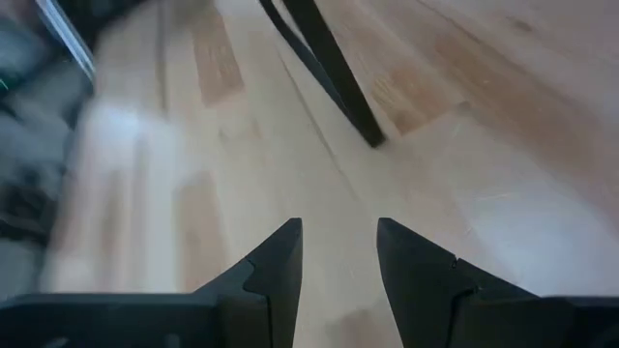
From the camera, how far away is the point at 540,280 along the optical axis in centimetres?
13.2

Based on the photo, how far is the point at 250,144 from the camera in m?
0.25

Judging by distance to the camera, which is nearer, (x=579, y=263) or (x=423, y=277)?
(x=423, y=277)

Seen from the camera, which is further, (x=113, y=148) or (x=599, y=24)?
(x=113, y=148)

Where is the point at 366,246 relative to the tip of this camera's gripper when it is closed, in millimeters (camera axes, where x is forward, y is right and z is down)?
(61, 20, 20)

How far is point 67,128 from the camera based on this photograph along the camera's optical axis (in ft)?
1.39

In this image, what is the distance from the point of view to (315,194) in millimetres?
201

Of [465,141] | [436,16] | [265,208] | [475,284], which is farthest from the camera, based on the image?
[436,16]

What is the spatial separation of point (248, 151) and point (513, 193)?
0.18m

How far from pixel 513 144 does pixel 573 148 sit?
2.5 centimetres

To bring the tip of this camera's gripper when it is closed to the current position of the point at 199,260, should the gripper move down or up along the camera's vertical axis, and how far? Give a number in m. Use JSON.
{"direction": "down", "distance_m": 0.039}

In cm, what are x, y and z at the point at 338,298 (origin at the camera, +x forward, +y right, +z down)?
(16.3, 1.5, 6.3)

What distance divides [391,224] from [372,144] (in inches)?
4.22

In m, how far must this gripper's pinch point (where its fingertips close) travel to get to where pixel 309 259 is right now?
0.08

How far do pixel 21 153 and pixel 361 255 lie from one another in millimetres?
405

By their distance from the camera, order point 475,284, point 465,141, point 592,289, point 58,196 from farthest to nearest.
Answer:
point 58,196 → point 465,141 → point 592,289 → point 475,284

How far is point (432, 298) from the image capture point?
68mm

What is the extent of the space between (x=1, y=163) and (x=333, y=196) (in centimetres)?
34.7

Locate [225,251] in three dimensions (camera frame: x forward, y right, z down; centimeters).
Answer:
(20.8, -5.6, 5.0)

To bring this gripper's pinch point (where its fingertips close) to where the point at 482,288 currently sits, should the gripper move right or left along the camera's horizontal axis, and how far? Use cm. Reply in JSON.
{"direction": "right", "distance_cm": 2.3}

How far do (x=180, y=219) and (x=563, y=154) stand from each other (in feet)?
0.81

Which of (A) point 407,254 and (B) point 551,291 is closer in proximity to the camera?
(A) point 407,254

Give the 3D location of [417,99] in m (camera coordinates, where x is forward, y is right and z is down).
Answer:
(0.206, 0.070, -0.050)

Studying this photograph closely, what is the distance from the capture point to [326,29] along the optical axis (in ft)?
0.47

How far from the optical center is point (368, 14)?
10.72 inches

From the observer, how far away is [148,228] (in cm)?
25.2

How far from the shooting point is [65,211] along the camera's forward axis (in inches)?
12.53
